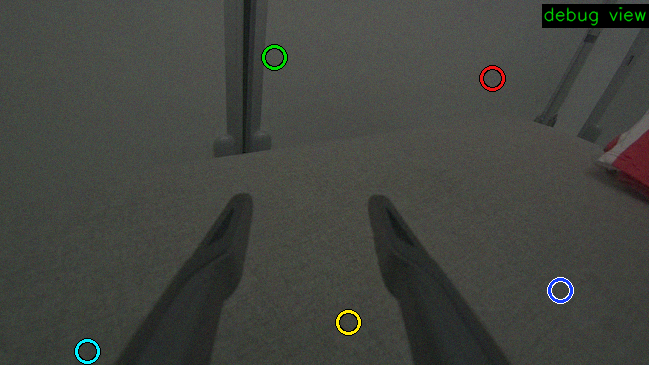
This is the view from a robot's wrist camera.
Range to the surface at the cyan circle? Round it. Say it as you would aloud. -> Eleven centimetres.
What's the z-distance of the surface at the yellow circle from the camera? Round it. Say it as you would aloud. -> Fourteen centimetres.
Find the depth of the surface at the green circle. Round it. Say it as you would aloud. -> Fifty-two centimetres.
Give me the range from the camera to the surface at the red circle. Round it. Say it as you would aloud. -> Eighty-four centimetres.
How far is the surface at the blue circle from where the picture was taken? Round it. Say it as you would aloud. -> Seventeen centimetres.
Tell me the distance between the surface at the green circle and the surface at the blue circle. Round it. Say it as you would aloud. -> Fifty centimetres.
